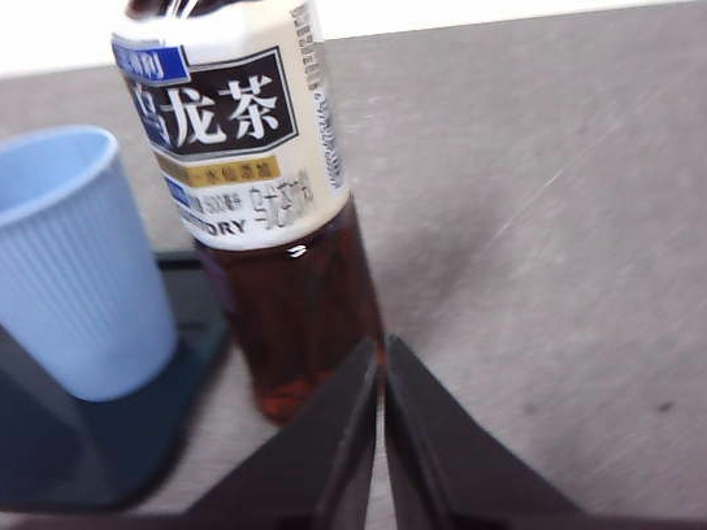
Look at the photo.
Prompt: How far left or right should I steer the arm to line up with the dark tea bottle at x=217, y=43? Reply in plain English.
Response: With respect to the gripper tips, the lateral displacement of the dark tea bottle is 1.6 inches to the left.

Prompt: How far away from the viewer does the dark tea bottle sit? Reply in plain English.
Response: Along the camera's viewing axis, the dark tea bottle is 5.9 inches out.

Prompt: Camera frame question: should the TCP go up or down to point at the dark tea bottle? Reply in plain English.
Response: In the gripper's camera frame, the direction toward the dark tea bottle is up.

